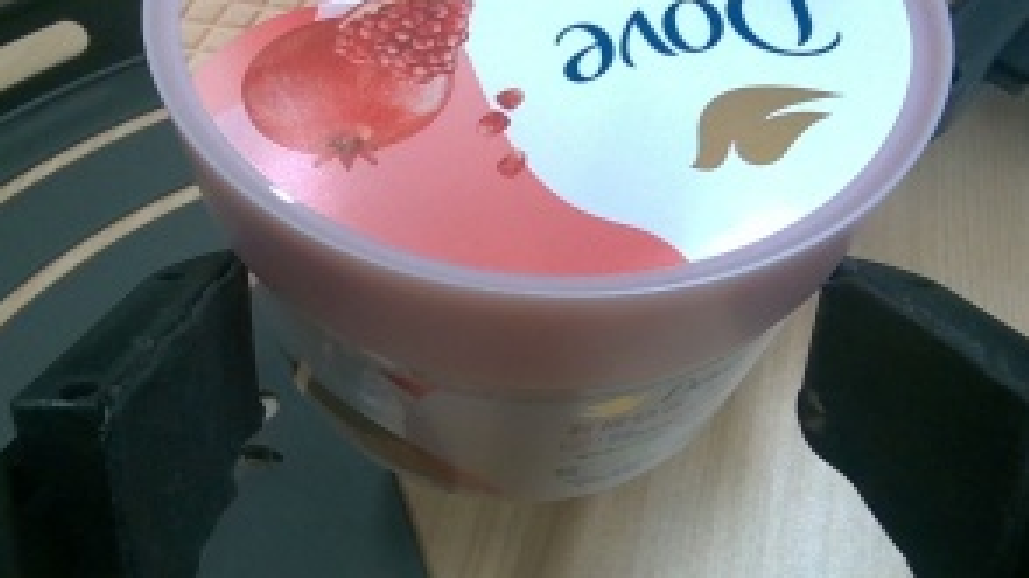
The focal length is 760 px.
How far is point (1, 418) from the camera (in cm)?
19.8
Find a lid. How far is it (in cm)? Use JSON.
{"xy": [551, 64], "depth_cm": 7.5}
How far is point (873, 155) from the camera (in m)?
0.071
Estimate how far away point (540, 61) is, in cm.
7.5
